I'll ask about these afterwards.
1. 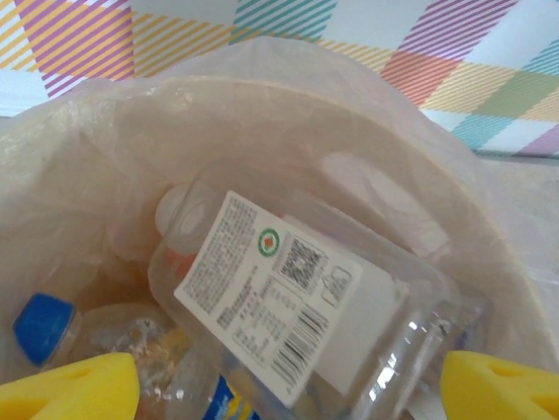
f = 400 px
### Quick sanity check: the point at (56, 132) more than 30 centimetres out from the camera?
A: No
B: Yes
A: No

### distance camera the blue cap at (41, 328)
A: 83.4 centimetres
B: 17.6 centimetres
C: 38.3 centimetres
B: 17.6 centimetres

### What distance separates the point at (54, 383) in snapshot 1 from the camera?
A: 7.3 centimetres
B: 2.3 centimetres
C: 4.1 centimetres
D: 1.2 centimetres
A: 7.3 centimetres

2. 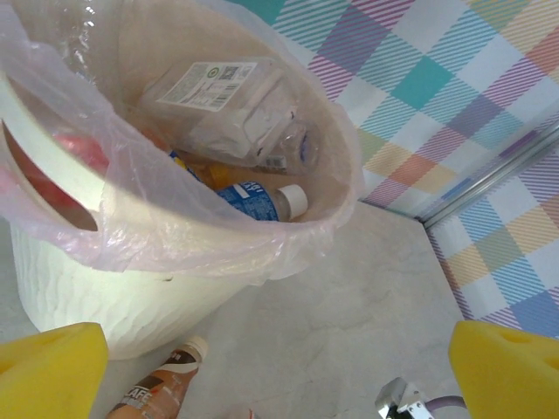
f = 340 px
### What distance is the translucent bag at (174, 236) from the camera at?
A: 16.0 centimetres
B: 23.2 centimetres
A: 16.0 centimetres

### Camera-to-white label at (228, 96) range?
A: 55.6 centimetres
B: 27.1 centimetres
B: 27.1 centimetres

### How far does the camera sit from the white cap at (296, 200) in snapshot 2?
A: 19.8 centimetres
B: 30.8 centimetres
B: 30.8 centimetres

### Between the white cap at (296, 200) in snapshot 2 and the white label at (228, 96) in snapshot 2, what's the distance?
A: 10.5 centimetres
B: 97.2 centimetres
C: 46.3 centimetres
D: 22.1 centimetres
A: 10.5 centimetres

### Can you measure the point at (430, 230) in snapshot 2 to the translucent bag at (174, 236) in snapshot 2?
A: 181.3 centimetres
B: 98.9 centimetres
B: 98.9 centimetres

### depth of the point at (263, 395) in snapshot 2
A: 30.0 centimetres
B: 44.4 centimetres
B: 44.4 centimetres

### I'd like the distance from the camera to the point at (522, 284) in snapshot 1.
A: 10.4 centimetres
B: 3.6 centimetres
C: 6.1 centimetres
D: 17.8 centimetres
D: 17.8 centimetres

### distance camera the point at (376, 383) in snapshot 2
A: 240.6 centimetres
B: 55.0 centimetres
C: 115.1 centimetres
B: 55.0 centimetres

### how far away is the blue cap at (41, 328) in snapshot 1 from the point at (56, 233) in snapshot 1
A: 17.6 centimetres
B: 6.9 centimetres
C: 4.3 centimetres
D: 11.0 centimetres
C: 4.3 centimetres

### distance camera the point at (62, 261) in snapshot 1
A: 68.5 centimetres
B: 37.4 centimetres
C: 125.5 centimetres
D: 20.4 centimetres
D: 20.4 centimetres

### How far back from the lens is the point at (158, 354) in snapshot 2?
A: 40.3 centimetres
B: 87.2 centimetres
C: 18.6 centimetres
A: 40.3 centimetres

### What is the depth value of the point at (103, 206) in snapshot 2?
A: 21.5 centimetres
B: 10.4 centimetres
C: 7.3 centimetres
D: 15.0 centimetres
D: 15.0 centimetres

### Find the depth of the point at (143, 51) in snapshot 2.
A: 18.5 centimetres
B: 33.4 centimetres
B: 33.4 centimetres

